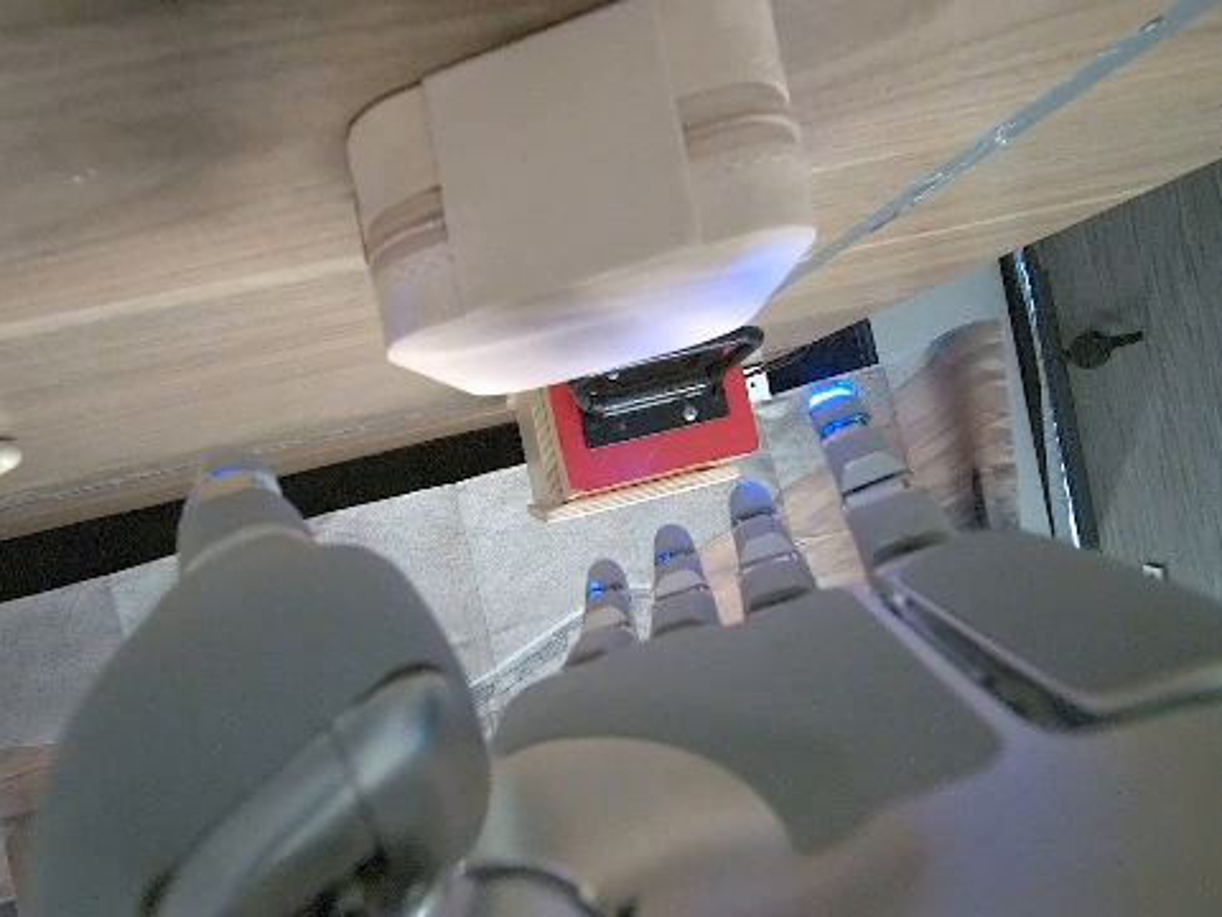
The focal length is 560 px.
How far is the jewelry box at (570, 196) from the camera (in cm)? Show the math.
Actual size: about 8.9 cm
Edges: (364, 246), (800, 142)
Size in the image = sqrt((800 - 364)^2 + (246 - 142)^2) = 448 px
Distance = focal length * actual size / size in the image = 560 * 8.9 / 448 = 11.1 cm
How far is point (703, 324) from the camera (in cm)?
16.6
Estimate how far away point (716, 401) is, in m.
0.332
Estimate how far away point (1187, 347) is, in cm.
128.5
